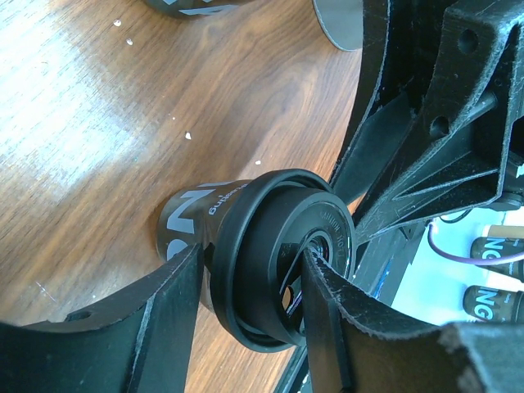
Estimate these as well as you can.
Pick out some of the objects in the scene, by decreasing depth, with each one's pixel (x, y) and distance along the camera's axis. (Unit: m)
1. black cylindrical can: [484, 248]; 0.658 m
2. black cylindrical can: [254, 235]; 0.126 m

